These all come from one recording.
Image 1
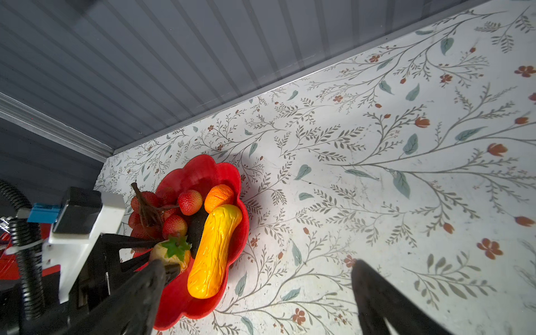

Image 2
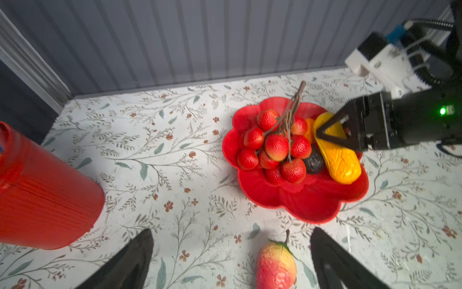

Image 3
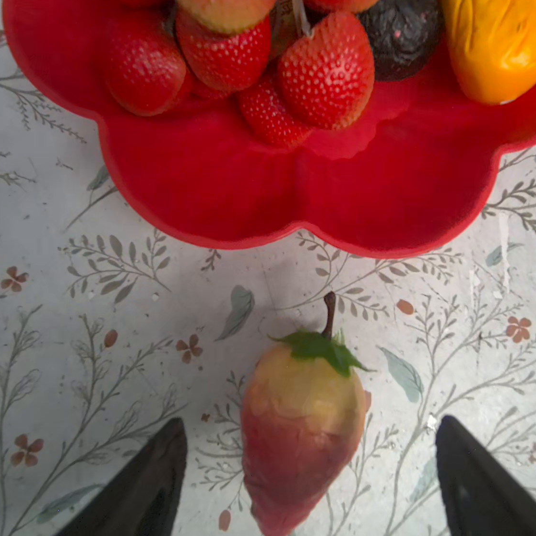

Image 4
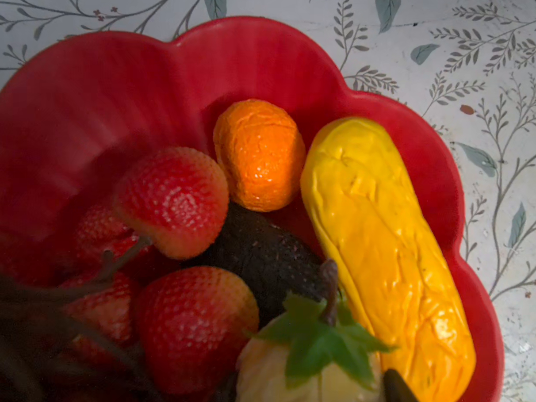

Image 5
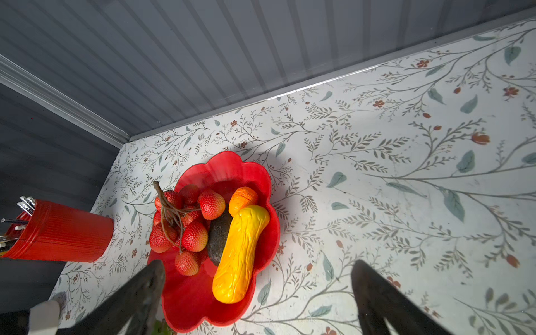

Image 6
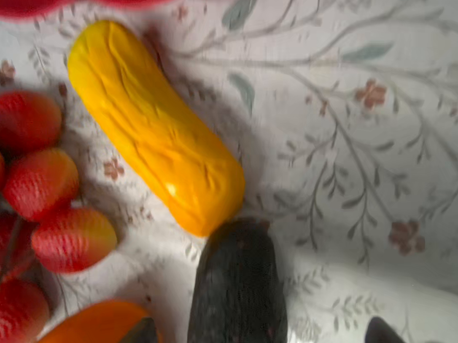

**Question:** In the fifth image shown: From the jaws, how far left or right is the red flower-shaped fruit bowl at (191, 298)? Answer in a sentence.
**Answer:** With respect to the gripper tips, the lateral displacement of the red flower-shaped fruit bowl at (191, 298) is 10.0 cm to the left.

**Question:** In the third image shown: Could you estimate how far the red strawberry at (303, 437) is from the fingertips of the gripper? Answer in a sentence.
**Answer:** The distance from the fingertips to the red strawberry at (303, 437) is 2.0 cm.

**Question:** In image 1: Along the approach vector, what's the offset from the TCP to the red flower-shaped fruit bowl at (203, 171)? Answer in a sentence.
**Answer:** The forward offset of the red flower-shaped fruit bowl at (203, 171) from the gripper's fingertips along the tool axis is 26.8 cm.

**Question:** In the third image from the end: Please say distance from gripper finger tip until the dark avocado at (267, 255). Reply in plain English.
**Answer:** Distance from the fingertips to the dark avocado at (267, 255): 5.3 cm.

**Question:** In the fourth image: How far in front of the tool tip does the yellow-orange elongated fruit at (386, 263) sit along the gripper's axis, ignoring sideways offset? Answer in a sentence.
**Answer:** Looking down the gripper's axis, the fingertips are behind the yellow-orange elongated fruit at (386, 263) by 3.4 cm.

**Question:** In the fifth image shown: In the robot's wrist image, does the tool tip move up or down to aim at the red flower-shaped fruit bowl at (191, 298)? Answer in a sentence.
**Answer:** To aim directly at the red flower-shaped fruit bowl at (191, 298), the end effector must shift, in its own camera frame, down.

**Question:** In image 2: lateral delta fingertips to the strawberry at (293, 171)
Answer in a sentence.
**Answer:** The lateral move that lines the hand up with the strawberry at (293, 171) is 9.9 cm to the right.

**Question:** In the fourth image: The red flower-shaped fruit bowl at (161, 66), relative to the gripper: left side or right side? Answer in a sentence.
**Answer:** Relative to the gripper, the red flower-shaped fruit bowl at (161, 66) is on the left.

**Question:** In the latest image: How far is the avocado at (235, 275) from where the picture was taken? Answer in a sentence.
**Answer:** Seen from the camera, the avocado at (235, 275) lies at a depth of 12.6 cm.

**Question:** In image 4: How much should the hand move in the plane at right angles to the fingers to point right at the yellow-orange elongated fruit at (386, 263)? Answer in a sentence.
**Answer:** The gripper is lined up with the yellow-orange elongated fruit at (386, 263) once it moves 3.1 cm to the right and 2.1 cm up.

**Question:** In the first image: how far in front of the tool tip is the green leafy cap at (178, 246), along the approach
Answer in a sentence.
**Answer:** Along the tool axis, the green leafy cap at (178, 246) sits beyond the tool tip by 12.3 cm.

